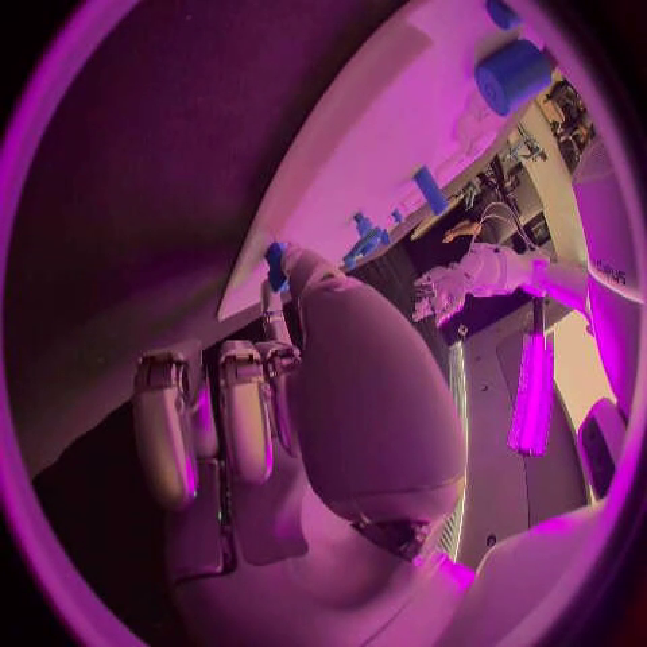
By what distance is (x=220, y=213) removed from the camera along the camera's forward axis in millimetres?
79

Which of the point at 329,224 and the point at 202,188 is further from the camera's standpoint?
the point at 329,224

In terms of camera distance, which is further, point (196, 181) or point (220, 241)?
point (220, 241)

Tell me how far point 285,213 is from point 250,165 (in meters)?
0.035

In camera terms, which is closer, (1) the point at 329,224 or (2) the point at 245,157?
(2) the point at 245,157

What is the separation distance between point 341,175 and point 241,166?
5.4 cm

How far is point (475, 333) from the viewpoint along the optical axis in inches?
81.98

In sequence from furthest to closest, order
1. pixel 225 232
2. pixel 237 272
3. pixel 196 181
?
pixel 237 272 > pixel 225 232 > pixel 196 181

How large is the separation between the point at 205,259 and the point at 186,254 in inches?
0.61

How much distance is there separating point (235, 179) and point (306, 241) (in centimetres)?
8.4

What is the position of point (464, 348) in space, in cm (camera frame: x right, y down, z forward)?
(205.3, 28.7, 205.5)

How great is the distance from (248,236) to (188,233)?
3.8 cm

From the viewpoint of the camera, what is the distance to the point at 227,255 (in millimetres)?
111

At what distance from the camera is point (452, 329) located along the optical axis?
7.457 feet

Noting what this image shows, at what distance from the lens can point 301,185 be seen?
0.083 meters

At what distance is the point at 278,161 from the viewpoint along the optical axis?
7.4cm

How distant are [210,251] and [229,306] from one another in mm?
77

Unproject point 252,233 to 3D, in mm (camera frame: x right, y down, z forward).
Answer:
(-39, -43, 100)

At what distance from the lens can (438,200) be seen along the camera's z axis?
0.124 m

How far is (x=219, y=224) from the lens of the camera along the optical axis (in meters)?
0.084

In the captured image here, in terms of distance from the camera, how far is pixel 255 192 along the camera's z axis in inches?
3.23

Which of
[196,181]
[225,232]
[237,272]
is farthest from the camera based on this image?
[237,272]

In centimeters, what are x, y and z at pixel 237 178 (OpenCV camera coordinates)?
(-3.7, -5.3, 6.9)
